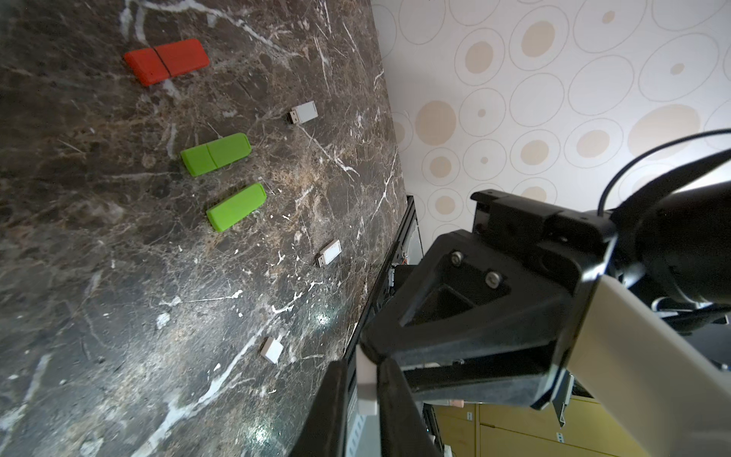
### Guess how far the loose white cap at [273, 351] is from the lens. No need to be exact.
I'd estimate 0.24 meters.

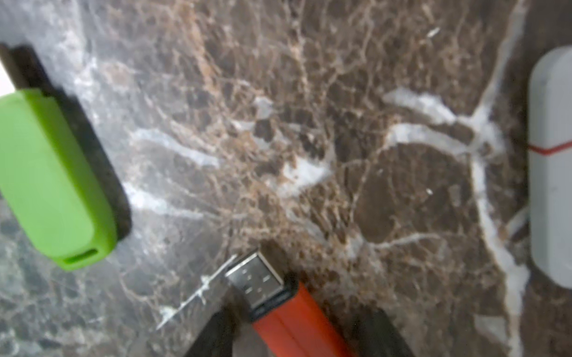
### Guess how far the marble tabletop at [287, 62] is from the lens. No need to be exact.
I'd estimate 0.08 meters.

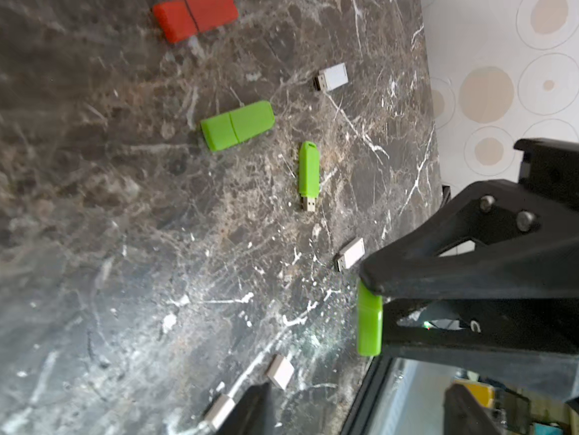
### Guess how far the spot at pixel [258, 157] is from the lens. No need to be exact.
I'd estimate 0.25 meters.

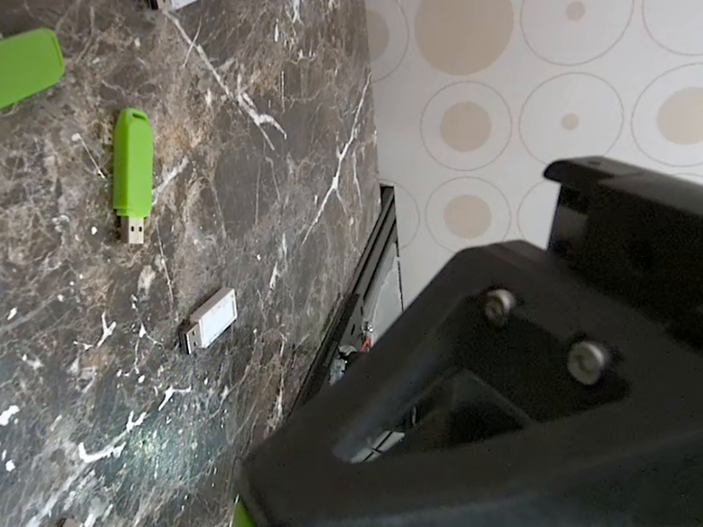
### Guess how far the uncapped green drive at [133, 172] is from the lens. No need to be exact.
I'd estimate 0.25 meters.

